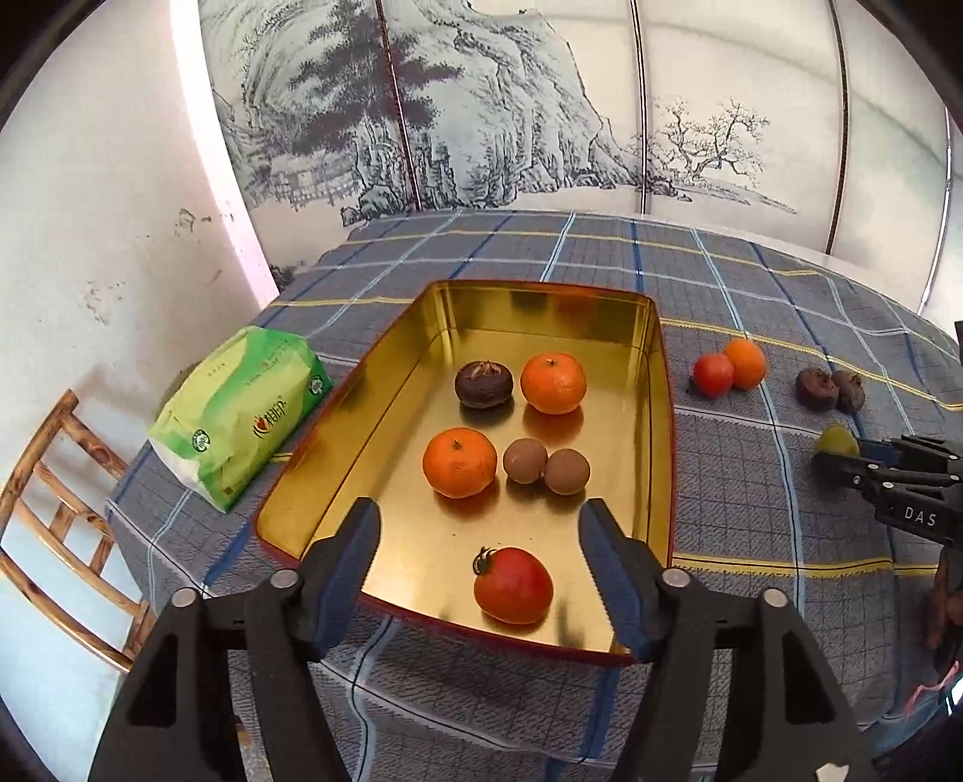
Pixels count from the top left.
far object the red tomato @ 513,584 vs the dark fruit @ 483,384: The dark fruit
